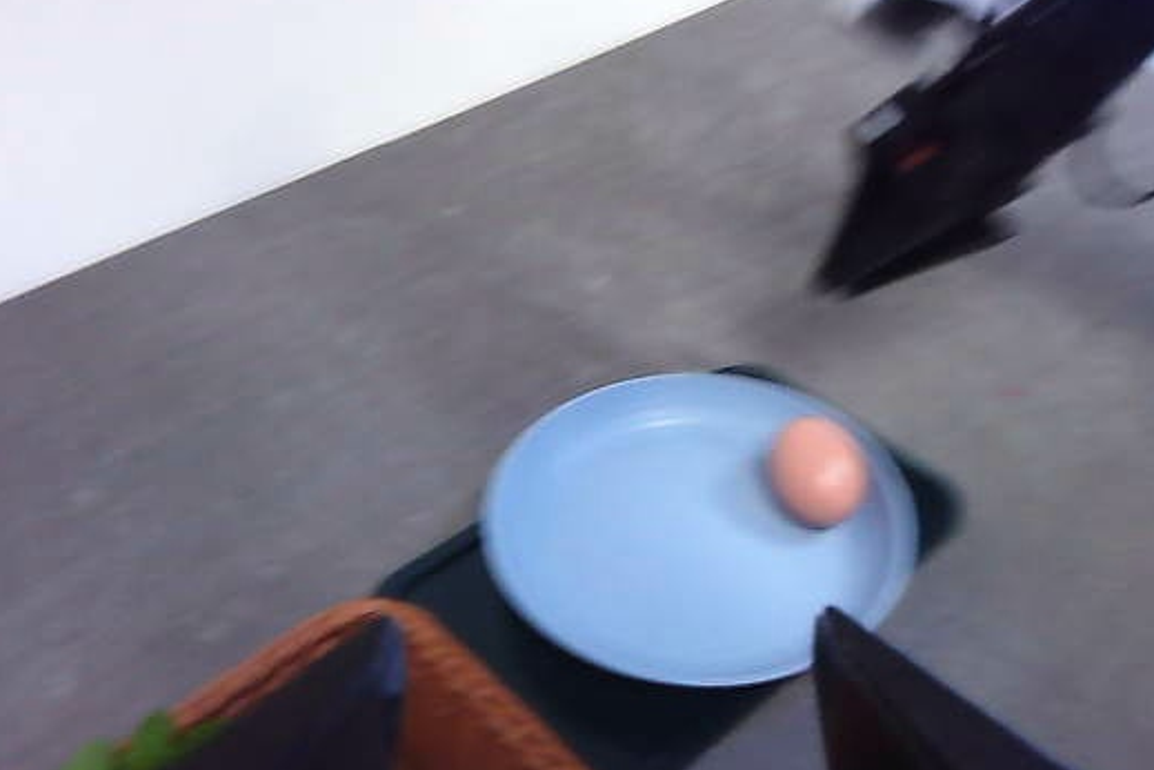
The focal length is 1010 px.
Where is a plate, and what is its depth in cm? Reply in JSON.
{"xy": [639, 541], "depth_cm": 50.7}
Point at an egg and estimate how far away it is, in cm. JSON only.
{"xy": [821, 470], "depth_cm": 50.5}
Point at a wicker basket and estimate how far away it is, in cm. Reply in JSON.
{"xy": [476, 755], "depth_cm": 38.2}
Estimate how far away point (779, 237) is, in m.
0.724
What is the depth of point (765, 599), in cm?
47.8
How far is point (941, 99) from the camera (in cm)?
44.8
